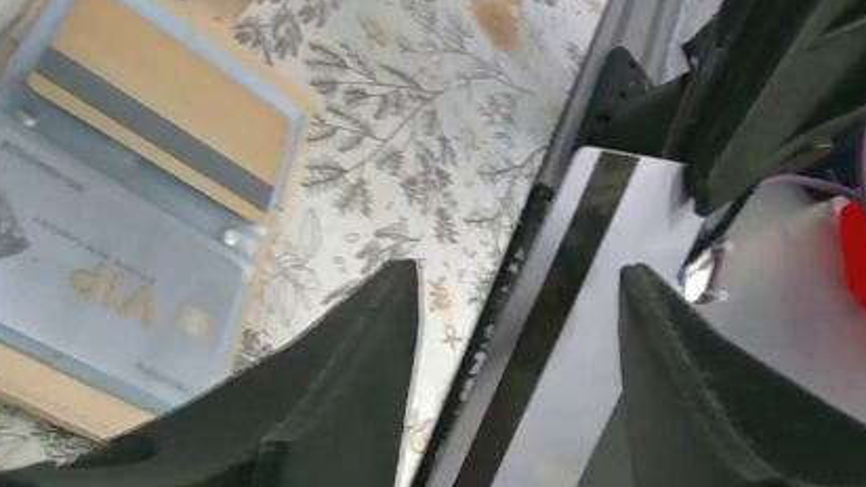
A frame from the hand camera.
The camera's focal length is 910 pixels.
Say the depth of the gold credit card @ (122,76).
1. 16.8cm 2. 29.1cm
2. 29.1cm
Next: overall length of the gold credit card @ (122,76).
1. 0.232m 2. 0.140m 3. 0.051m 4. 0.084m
4. 0.084m
